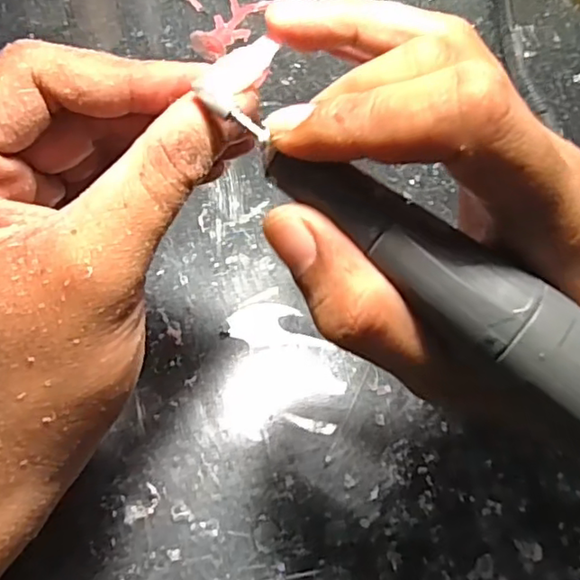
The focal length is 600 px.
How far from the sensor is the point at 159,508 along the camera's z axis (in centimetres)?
24.0

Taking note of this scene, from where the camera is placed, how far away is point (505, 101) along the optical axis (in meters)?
0.115

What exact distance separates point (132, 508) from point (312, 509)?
0.217 ft

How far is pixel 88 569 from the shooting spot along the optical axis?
229 mm

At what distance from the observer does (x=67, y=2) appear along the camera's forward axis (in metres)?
0.354

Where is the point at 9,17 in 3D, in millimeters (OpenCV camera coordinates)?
(-169, -164, 343)

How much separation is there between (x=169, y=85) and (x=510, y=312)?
0.343 feet

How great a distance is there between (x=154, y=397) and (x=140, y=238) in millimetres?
117

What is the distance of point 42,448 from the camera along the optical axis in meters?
0.162

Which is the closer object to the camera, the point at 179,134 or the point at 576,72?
the point at 179,134

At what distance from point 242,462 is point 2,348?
12.3 centimetres

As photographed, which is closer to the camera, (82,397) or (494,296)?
(494,296)

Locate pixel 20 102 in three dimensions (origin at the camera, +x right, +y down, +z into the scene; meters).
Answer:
(-0.067, -0.047, 0.145)

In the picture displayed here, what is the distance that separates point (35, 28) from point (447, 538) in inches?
13.35

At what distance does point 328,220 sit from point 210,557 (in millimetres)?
147

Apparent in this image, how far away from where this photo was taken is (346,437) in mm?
256

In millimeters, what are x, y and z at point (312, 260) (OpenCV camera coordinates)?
(6, -8, 144)

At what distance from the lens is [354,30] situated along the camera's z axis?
0.524ft

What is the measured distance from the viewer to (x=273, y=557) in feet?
0.773

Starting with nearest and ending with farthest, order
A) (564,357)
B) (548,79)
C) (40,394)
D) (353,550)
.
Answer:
1. (564,357)
2. (40,394)
3. (353,550)
4. (548,79)

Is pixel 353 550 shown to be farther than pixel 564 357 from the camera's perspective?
Yes

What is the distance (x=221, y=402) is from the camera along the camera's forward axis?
0.258 m

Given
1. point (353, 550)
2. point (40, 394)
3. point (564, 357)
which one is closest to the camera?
point (564, 357)
